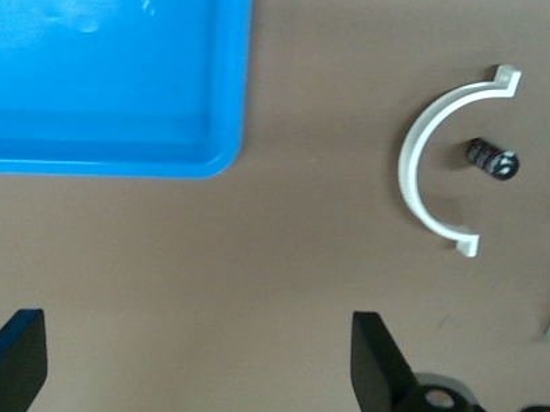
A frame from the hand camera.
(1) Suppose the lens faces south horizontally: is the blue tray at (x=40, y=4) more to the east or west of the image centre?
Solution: east
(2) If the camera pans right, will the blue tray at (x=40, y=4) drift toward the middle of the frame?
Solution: no
